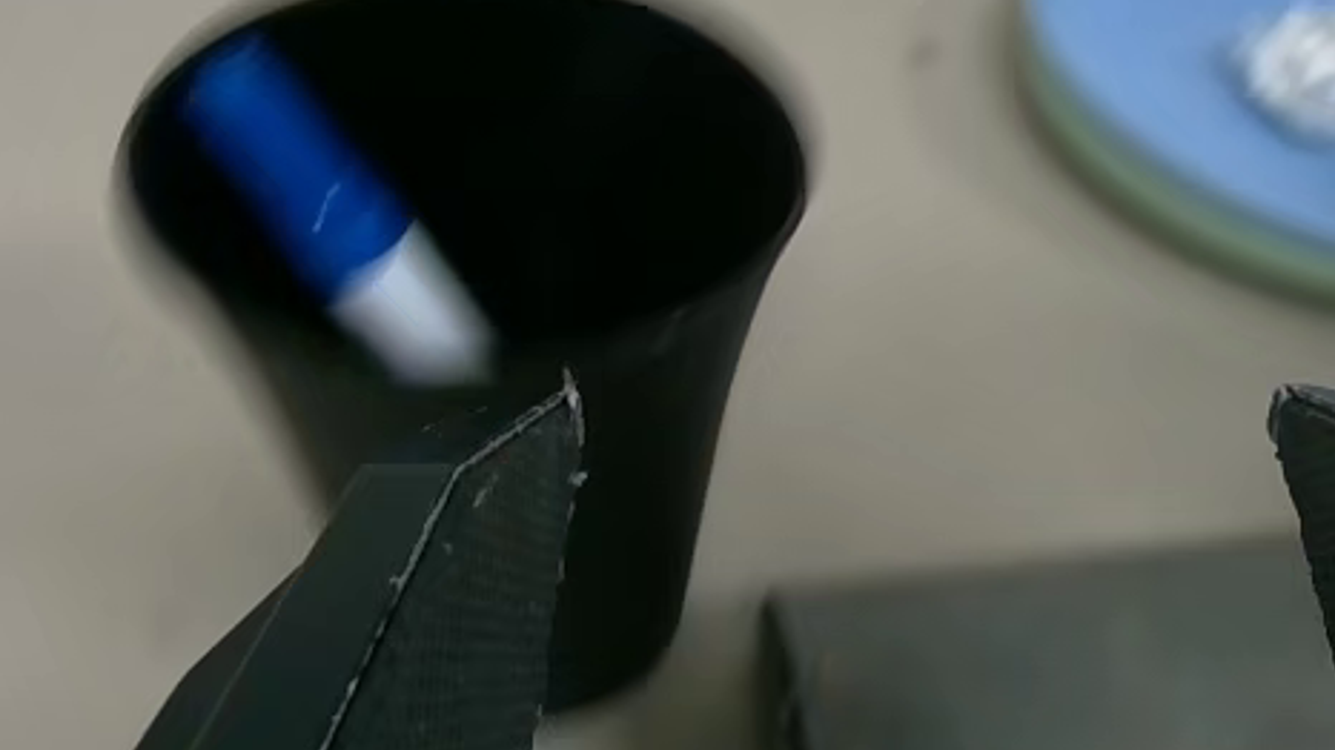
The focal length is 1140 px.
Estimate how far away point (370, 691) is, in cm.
6.2
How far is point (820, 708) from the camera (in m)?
0.192
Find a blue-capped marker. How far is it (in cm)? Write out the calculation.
Location: (345, 227)
Edge pixels: (291, 259), (385, 184)
Size in pixels = √((385 - 291)² + (259 - 184)²) = 120 px
Actual size ≈ 1.8 cm
Depth = focal length × actual size / size in pixels = 1140 × 1.8 / 120 = 17.1 cm
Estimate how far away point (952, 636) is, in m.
0.202
